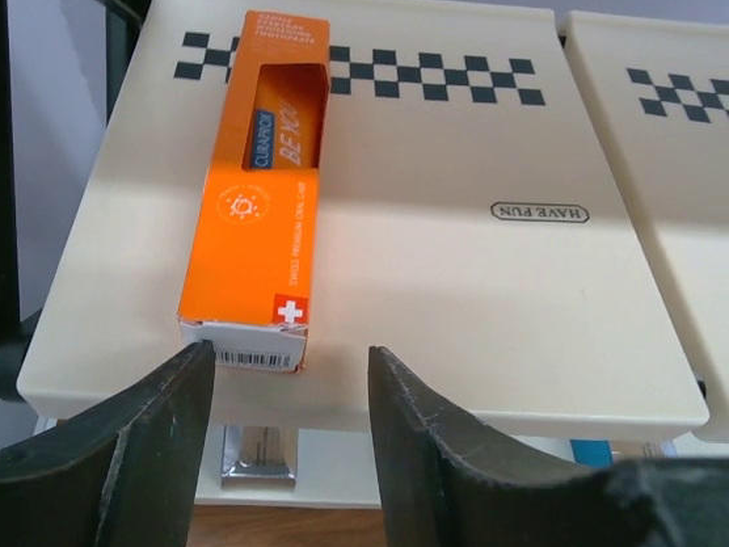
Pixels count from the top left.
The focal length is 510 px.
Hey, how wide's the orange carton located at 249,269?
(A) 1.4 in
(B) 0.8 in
(A) 1.4 in
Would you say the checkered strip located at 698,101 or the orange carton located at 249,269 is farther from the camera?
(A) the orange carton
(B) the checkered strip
(B) the checkered strip
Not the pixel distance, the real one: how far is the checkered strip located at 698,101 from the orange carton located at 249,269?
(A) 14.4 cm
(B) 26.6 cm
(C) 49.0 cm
(B) 26.6 cm
